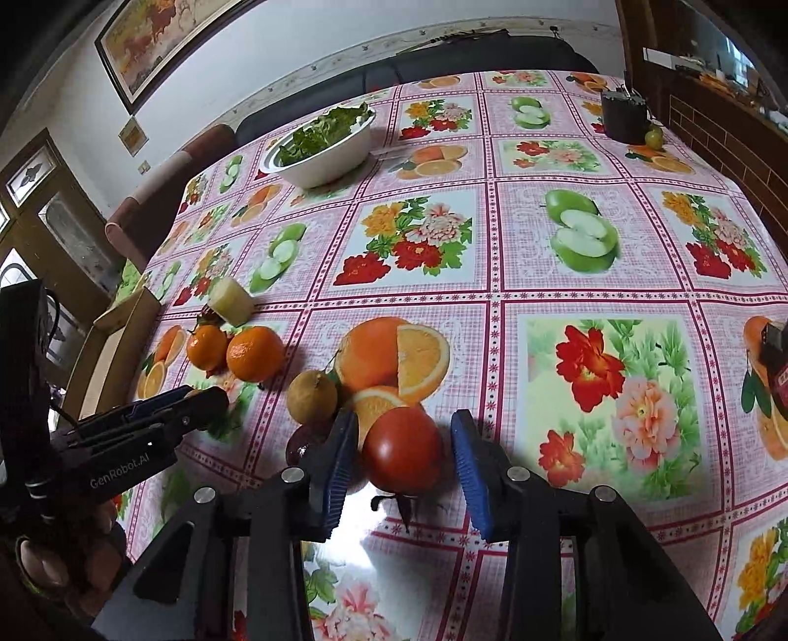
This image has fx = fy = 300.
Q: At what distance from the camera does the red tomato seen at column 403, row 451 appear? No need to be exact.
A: It's 10 cm away.
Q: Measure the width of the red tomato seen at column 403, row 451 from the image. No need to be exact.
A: Around 3 cm, I'd say.
